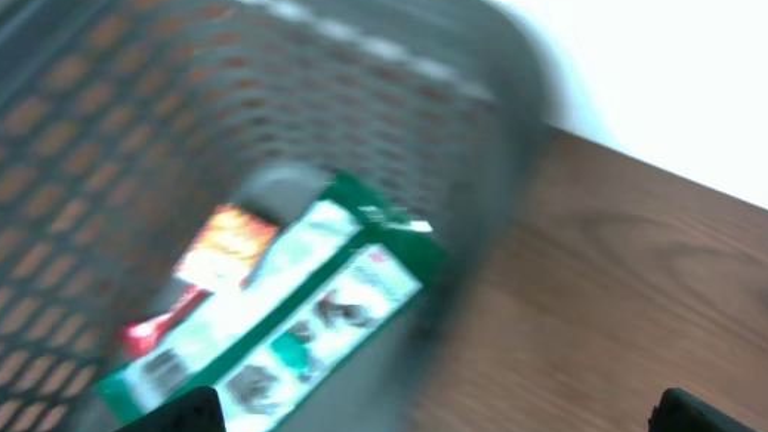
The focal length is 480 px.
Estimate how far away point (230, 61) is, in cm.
37.7
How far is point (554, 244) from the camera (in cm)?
50.7
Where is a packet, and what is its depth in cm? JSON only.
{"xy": [150, 379], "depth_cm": 41.0}
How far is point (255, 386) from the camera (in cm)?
40.9
